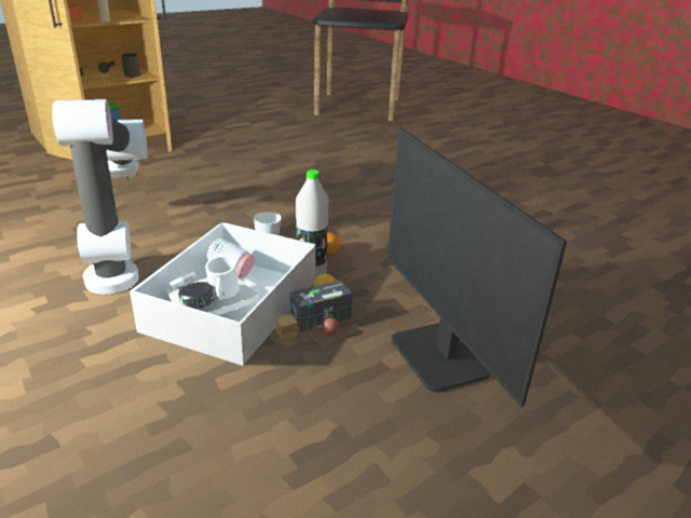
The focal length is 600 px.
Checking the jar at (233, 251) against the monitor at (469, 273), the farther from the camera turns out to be the jar.
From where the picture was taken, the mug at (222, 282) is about 1.47 m away.
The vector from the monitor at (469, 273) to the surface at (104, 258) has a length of 0.96 m.
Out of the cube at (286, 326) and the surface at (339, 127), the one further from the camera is the surface at (339, 127).
